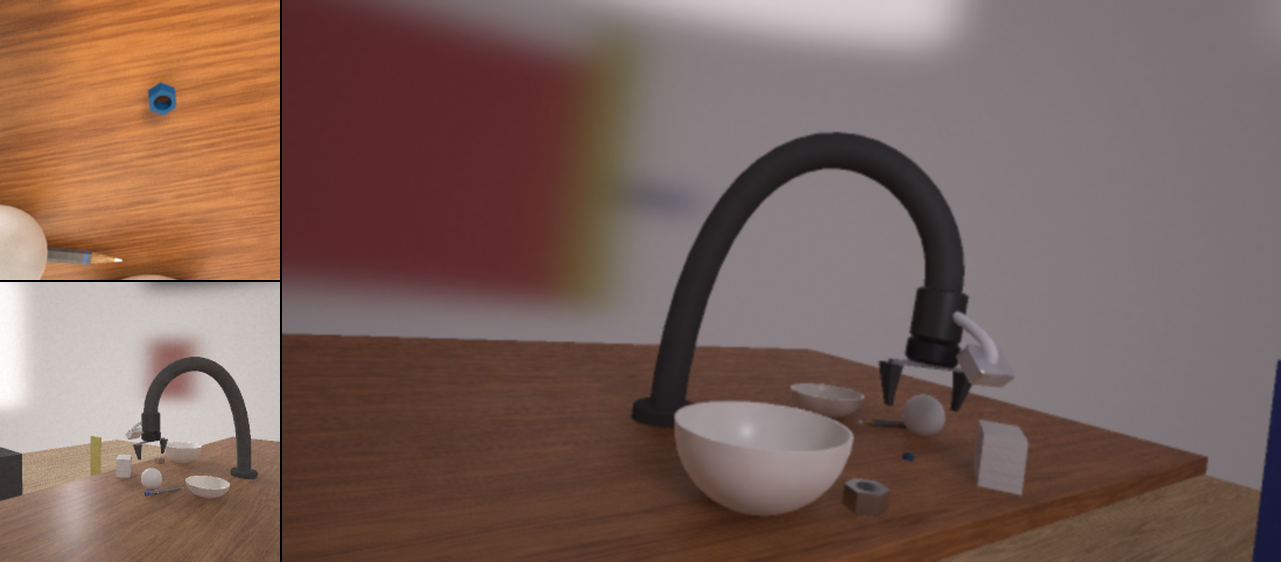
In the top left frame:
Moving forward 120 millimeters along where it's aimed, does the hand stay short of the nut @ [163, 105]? no
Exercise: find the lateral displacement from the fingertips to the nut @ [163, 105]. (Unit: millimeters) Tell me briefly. 5 millimeters to the right, approximately.
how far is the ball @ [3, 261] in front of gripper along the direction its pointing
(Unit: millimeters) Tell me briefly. Approx. 17 millimeters.
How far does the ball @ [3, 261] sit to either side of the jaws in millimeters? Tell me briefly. Probably 79 millimeters to the left.
